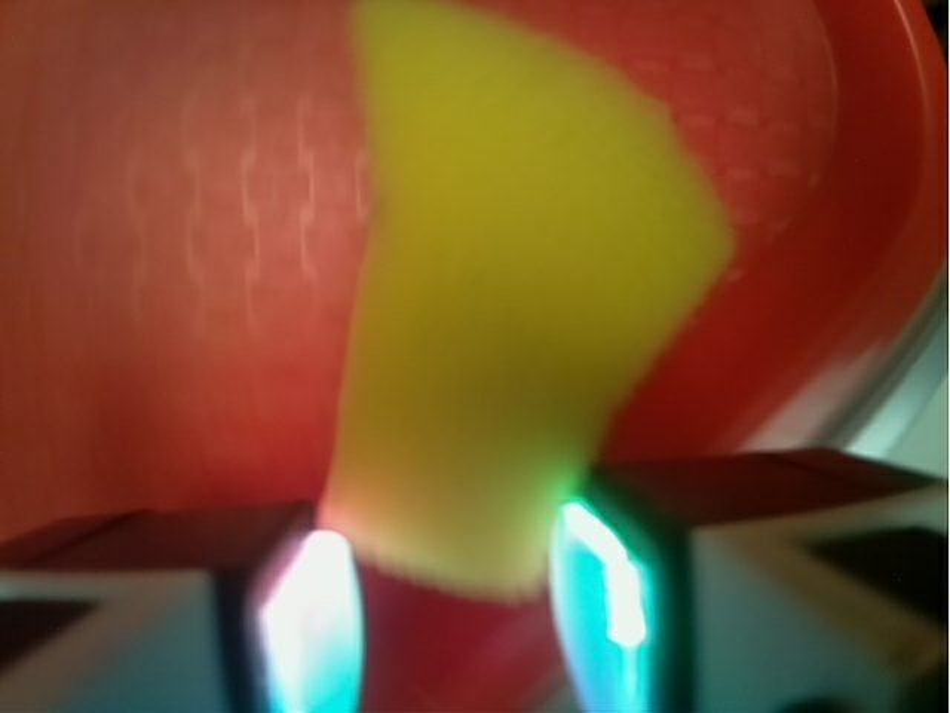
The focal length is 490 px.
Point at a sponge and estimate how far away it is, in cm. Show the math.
Pixel: (549, 230)
Opposite edges: (360, 293), (689, 313)
Apparent size = sqrt((689 - 360)^2 + (313 - 293)^2) = 330 px
Actual size: about 5.3 cm
Distance from the camera = focal length * actual size / apparent size = 490 * 5.3 / 330 = 7.9 cm
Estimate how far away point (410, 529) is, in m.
0.078
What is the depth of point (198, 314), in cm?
7.5
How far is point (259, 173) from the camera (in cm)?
7.4
